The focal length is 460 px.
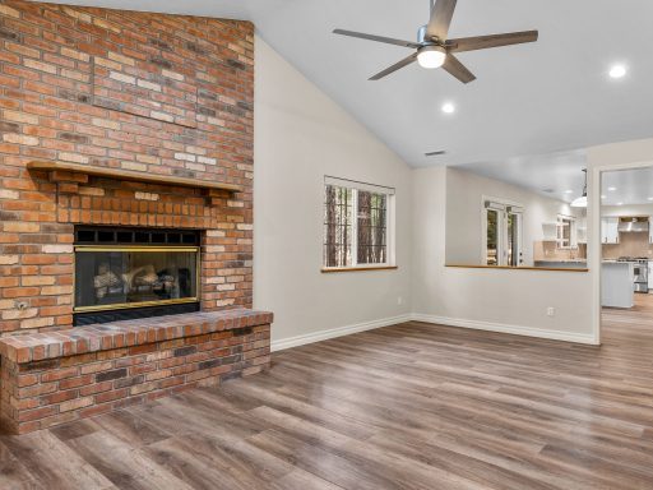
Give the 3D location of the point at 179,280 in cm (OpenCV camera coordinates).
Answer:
(-128, 31, 434)

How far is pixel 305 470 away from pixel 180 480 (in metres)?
0.58

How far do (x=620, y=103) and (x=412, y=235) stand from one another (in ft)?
10.9

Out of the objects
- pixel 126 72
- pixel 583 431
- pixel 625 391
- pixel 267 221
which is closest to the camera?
pixel 583 431

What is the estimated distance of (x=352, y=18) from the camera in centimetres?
415

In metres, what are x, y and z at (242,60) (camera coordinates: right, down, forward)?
(-0.79, -1.81, 4.70)

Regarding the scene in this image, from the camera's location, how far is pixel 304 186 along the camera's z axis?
5311 millimetres

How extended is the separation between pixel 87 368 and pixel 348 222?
3.51m

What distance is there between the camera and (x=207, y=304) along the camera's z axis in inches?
173

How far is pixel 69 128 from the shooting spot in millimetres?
3653

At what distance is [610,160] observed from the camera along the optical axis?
489cm

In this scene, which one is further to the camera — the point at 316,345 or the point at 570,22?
the point at 316,345

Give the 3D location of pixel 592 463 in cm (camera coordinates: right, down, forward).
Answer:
(136, 112, 223)

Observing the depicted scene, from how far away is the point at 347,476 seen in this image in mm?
2255

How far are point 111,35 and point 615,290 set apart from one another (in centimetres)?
848

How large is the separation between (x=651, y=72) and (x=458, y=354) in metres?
3.13

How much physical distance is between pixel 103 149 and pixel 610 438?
13.2ft

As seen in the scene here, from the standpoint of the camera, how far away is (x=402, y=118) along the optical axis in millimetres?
5558

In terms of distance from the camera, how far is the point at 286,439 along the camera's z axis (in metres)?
2.72

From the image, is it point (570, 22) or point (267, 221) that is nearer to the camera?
point (570, 22)

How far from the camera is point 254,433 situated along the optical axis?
2.83 meters

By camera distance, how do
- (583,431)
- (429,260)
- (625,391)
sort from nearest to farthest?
(583,431), (625,391), (429,260)

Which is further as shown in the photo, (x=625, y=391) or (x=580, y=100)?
(x=580, y=100)
